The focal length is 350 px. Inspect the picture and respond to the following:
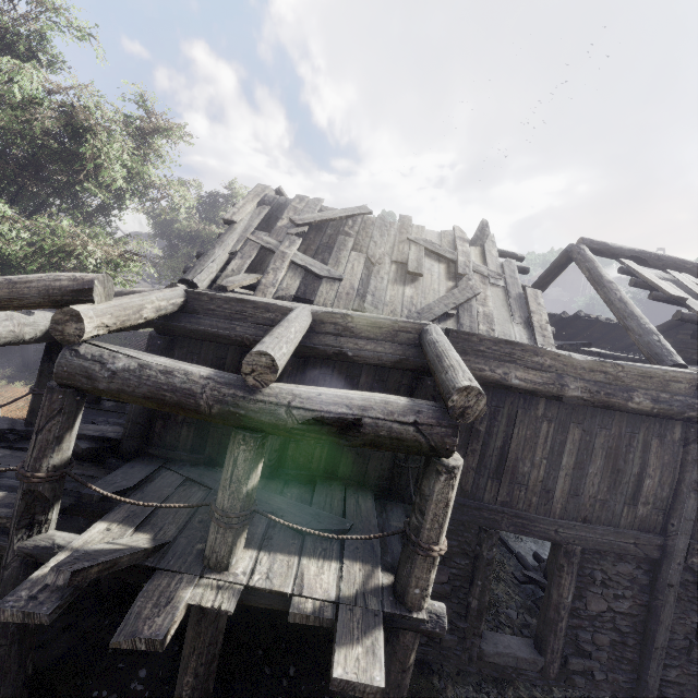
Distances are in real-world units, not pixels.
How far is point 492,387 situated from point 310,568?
3.99 metres

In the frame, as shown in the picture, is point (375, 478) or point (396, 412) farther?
point (375, 478)

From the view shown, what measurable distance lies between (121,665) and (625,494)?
8572 millimetres

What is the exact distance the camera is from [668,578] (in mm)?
6016

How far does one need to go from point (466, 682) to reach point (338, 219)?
10551 mm

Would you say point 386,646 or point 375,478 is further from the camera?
point 375,478

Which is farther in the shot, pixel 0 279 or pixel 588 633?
pixel 588 633

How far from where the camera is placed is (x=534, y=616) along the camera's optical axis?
28.6ft

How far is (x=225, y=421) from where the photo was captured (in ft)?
12.8

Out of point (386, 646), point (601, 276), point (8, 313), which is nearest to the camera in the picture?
point (386, 646)

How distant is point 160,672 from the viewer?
5184 millimetres

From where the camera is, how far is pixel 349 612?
384 centimetres

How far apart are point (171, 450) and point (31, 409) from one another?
9.66ft

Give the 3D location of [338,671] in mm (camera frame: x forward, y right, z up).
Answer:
(3238, -96, -2990)

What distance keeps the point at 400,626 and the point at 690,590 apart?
5.97 m

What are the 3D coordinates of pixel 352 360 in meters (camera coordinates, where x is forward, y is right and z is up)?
(5.94, 0.06, -0.19)

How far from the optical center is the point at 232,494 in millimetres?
3949

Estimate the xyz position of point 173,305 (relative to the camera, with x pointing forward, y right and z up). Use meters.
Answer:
(5.68, -2.85, 0.70)

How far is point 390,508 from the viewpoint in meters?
5.83

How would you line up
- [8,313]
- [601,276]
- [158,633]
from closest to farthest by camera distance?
[158,633] < [8,313] < [601,276]

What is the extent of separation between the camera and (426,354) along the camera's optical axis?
5.02 metres

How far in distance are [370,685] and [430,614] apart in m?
1.12

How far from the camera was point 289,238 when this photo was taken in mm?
8211
